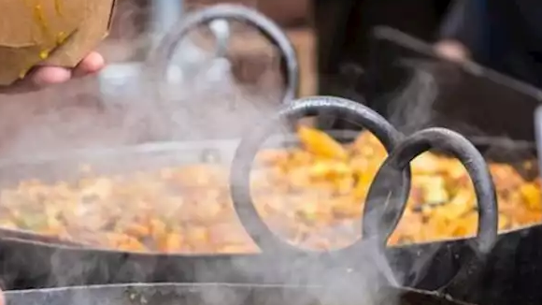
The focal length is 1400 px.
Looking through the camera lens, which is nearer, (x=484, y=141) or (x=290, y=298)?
(x=290, y=298)

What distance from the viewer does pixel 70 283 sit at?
1.39m

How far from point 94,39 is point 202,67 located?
37.0 inches

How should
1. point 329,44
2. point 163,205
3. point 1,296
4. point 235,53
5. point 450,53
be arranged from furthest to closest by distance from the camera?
point 329,44, point 450,53, point 235,53, point 163,205, point 1,296

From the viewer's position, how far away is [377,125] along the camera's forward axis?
1267 millimetres

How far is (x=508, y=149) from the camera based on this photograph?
198 centimetres

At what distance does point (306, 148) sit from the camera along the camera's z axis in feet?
6.76

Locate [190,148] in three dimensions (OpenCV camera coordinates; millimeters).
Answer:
(-115, -6, 1996)

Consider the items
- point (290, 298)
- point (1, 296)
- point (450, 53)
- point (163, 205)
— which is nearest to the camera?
point (1, 296)

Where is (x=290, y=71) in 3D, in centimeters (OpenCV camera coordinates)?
(3, -11, 192)

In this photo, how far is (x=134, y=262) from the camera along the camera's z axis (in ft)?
4.42

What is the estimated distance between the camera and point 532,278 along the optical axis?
1.39 m

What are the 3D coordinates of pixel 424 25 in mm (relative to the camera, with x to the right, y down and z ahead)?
(511, -422, 4689)

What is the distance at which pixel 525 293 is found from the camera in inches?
54.6

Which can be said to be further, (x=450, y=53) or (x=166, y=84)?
(x=450, y=53)

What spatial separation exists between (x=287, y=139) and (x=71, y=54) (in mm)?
874

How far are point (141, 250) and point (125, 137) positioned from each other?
0.62m

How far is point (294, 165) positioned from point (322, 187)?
127mm

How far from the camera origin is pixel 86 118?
83.3 inches

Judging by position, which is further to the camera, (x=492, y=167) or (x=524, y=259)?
(x=492, y=167)

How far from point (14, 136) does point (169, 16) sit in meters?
0.45

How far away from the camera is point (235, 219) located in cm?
174

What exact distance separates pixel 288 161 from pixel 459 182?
0.84ft
